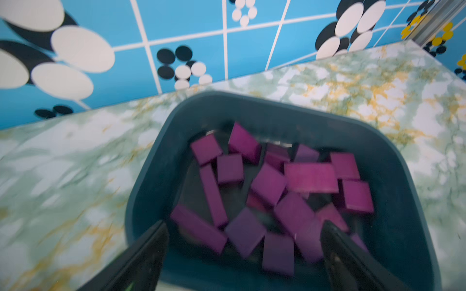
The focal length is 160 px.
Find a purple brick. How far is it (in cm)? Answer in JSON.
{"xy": [204, 232], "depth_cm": 15.1}
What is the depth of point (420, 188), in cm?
22.2
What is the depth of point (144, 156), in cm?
21.2
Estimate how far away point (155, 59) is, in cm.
23.4
